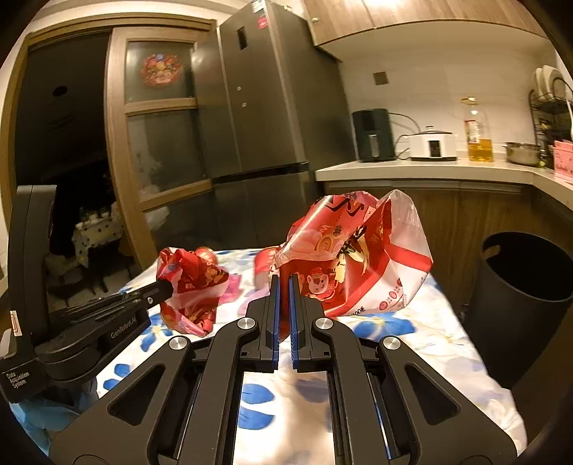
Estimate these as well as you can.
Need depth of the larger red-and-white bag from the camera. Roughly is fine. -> ~14 centimetres
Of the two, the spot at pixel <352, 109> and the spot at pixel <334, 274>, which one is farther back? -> the spot at pixel <352, 109>
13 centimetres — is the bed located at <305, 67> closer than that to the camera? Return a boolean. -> I can't spot any bed.
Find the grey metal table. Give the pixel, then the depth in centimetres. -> I don't see a grey metal table.
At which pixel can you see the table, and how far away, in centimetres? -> <430, 339>, 21 centimetres
